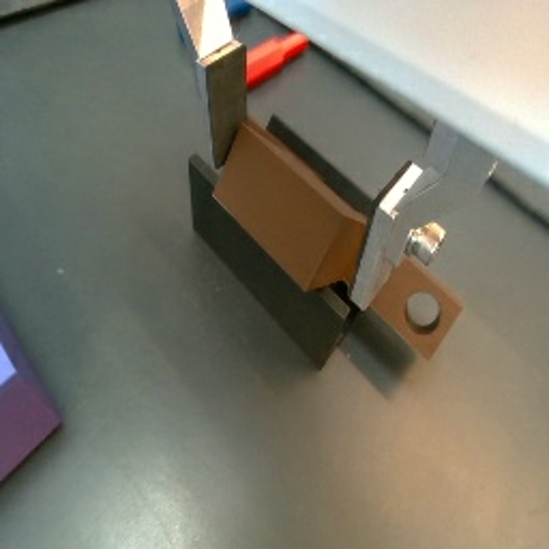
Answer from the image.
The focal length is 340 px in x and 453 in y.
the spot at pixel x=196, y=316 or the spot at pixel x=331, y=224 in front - The spot at pixel x=331, y=224.
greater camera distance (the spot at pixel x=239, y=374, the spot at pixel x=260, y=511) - The spot at pixel x=239, y=374.
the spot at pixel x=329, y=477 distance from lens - 7 inches.
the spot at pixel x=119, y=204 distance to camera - 10 inches.
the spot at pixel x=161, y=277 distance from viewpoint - 9 inches.
